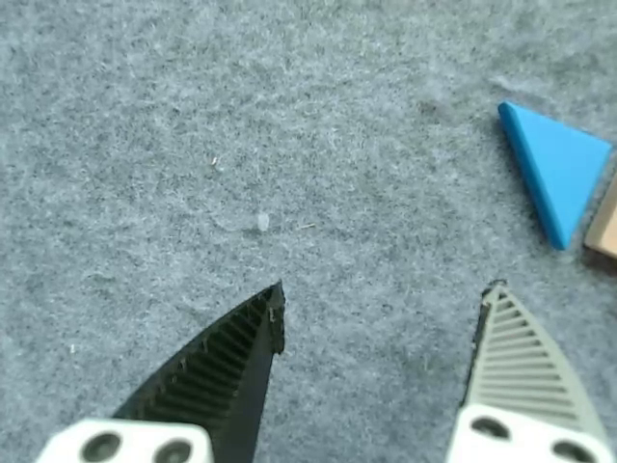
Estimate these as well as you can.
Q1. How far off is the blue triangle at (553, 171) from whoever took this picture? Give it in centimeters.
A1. I'd say 12.8cm.

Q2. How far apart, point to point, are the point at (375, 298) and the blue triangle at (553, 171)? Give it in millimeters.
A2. That's roughly 66mm.

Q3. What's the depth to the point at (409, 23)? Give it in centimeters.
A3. Looks like 13.8cm.

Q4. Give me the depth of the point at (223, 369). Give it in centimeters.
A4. Depth: 9.7cm.

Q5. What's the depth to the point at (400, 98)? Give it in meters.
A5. It's about 0.139m away.

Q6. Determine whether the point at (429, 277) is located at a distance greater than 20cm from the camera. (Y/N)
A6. N

